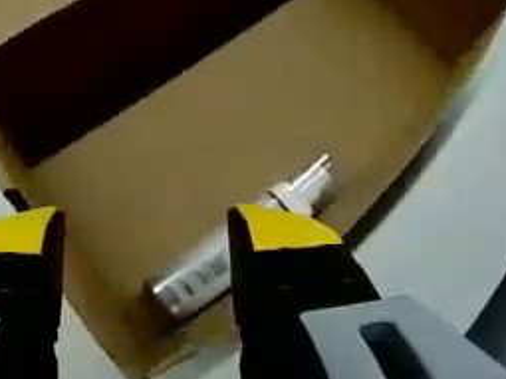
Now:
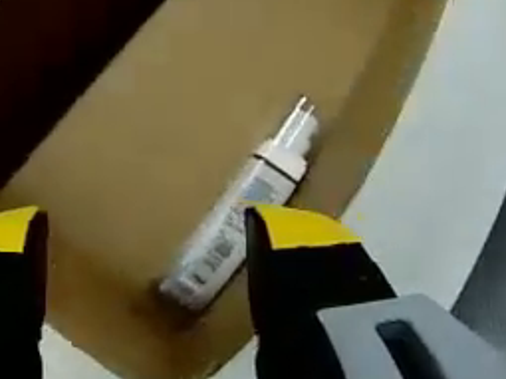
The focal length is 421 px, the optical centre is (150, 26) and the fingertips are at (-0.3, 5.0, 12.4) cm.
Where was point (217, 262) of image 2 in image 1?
[209, 277]
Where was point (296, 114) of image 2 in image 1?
[315, 167]
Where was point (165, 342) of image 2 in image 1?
[145, 345]
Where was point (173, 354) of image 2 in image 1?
[148, 348]
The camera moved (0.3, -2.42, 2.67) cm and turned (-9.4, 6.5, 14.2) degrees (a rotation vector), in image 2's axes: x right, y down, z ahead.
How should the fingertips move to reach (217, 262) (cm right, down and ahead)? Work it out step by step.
In image 1: (209, 277)
Lens distortion: noticeable, but triangulation still works here
With the camera's turn undone = (209, 277) rotated by (9.4, -6.5, -14.2) degrees = (205, 175)
Parallax in y = 175 − 262 = -87 px
Pixels from centre = 175 − 26 = 149 px
Depth = (focal length × move down − pixels from centre × move ahead) / parallax = (421 × (-2.42) − 149 × 2.67) / (-87) = (-1018.82 − 397.83) / (-87) = -1416.65 / (-87) = 16.3 cm
Right of the camera ≈ 2.9 cm
Down from the camera ≈ 10.4 cm
From the fingertips = (right, down, depth) − fingertips = (2.9, 10.4, 16.3) − (-0.3, 5.0, 12.4) = (3.2, 5.4, 3.9) cm
Between the fingers? no
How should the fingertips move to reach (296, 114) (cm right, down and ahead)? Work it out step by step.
In image 1: (315, 167)
Lens distortion: too large to triangulate
Depth ≈ 20.7 cm
Right of the camera ≈ 7.6 cm
Down from the camera ≈ 4.6 cm
From the fingertips = (right, down, depth) − fingertips = (7.6, 4.6, 20.7) − (-0.3, 5.0, 12.4) = (7.9, -0.4, 8.3) cm
Between the fingers? no
